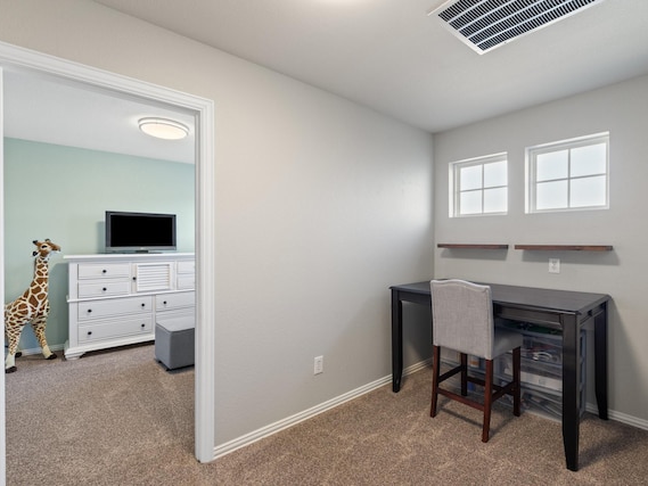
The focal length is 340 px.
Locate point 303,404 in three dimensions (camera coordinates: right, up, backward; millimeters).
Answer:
(-138, -1116, -2367)

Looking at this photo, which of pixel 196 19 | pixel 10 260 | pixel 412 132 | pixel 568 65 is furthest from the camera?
pixel 10 260

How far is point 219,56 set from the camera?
1.96 meters

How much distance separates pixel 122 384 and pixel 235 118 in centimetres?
248

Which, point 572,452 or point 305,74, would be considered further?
point 305,74

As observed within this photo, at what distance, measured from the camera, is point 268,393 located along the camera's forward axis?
2.19 m

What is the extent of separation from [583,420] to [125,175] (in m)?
5.23

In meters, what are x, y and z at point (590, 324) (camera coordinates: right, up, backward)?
(1.90, -0.58, -2.35)

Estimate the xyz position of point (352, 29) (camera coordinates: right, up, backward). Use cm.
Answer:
(15, 109, -174)

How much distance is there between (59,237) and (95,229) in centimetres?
35

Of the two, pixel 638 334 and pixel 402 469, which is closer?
pixel 402 469

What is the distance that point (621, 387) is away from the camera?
223 centimetres

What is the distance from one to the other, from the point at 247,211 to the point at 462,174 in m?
2.20

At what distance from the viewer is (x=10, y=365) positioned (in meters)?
3.34

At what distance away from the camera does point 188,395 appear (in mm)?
2758

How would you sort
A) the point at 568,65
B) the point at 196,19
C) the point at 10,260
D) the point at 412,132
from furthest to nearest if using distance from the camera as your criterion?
the point at 10,260
the point at 412,132
the point at 568,65
the point at 196,19

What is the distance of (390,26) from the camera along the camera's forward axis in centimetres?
171

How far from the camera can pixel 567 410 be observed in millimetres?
1784

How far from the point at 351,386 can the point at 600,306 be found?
183 centimetres

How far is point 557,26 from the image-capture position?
5.40 ft

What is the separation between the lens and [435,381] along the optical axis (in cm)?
232

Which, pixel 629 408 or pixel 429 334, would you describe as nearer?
pixel 629 408

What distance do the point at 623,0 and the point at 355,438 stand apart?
2621 millimetres
